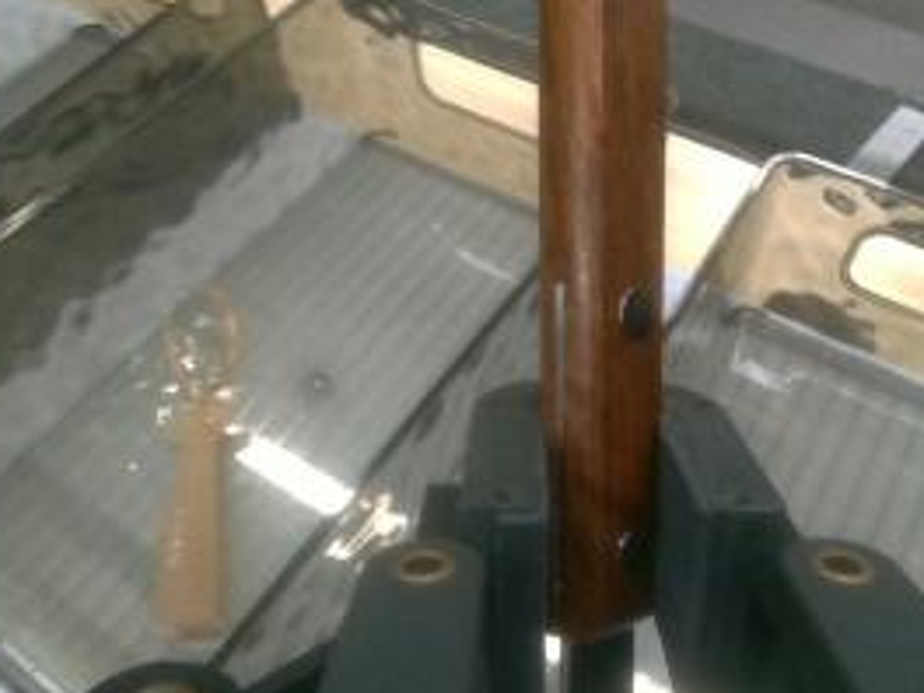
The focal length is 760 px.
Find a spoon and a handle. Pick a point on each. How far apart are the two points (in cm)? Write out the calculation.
Spoon: pixel (201, 334), depth ≈ 30.0 cm
Handle: pixel (187, 593), depth ≈ 24.7 cm
Offset in the image plane ≈ 9.0 cm
Depth offset = 30.0 - 24.7 = 5.3 cm
Straight-line distance = √(offset in the image plane² + depth offset²) = √(9.0² + 5.3²) = 10.4 cm
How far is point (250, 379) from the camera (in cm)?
29.0
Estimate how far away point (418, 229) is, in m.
0.331
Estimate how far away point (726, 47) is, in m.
1.536
